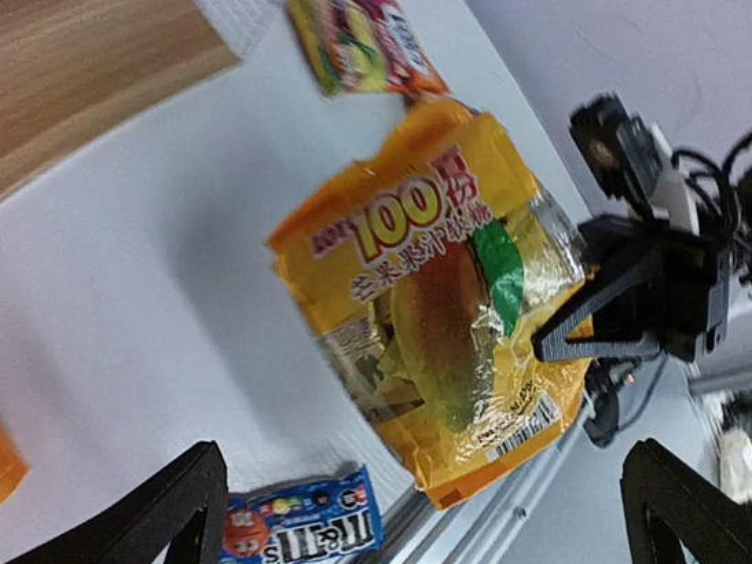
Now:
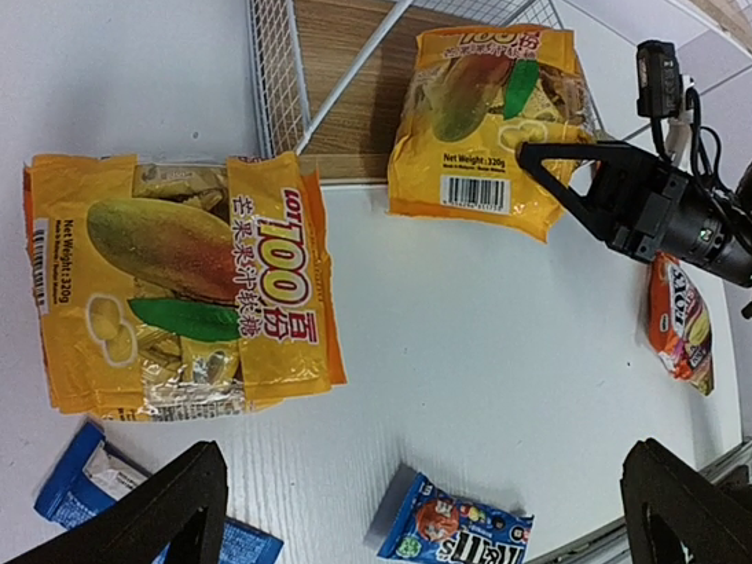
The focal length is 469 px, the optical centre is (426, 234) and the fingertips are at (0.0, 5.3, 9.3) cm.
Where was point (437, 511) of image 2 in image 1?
[236, 525]
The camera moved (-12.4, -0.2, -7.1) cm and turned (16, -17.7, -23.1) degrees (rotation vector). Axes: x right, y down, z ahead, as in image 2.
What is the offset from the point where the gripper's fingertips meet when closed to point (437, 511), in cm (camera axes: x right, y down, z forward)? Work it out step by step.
In image 1: (236, 525)
Lens distortion: too large to triangulate
Depth by eye ≈ 28.0 cm
Right of the camera ≈ 0.8 cm
Down from the camera ≈ 18.7 cm
From the fingertips = (right, down, depth) - fingertips = (0.8, 18.7, 28.0) - (0.0, 5.3, 9.3) = (0.8, 13.4, 18.7) cm
Would closing now pinch that exact spot? no
